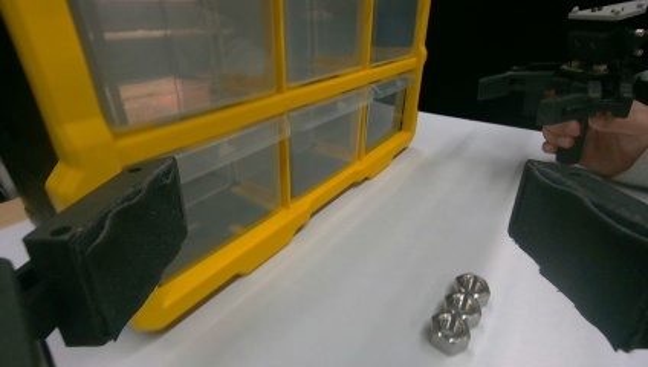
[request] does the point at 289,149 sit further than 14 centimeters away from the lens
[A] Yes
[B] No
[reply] [A]
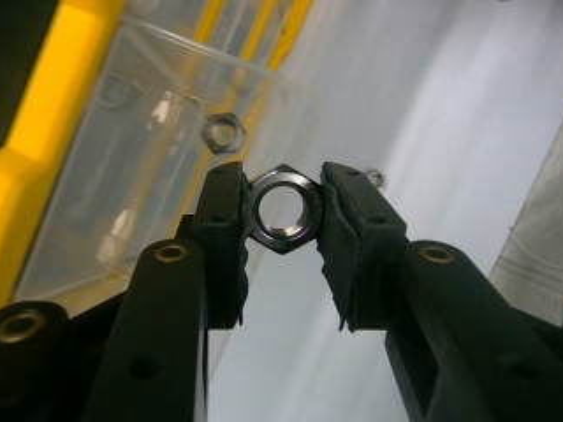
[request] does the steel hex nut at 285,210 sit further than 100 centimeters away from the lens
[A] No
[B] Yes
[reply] [A]
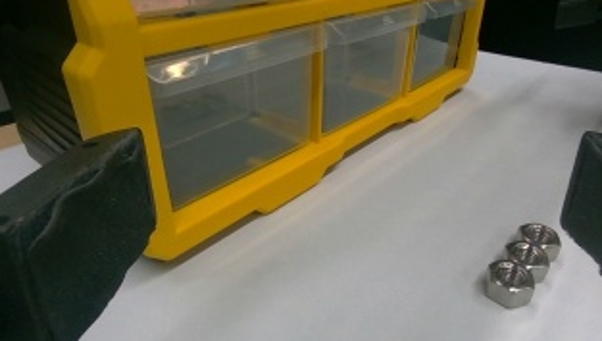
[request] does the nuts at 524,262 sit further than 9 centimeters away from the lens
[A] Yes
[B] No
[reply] [A]
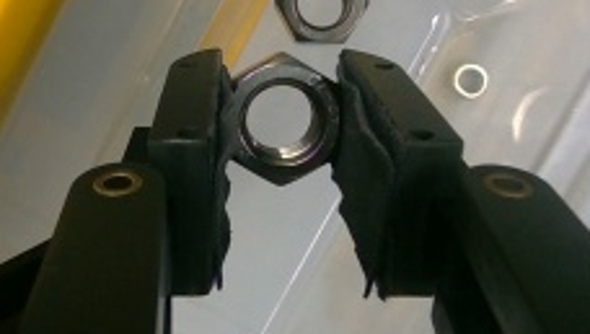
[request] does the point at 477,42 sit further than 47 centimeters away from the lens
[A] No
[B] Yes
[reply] [A]
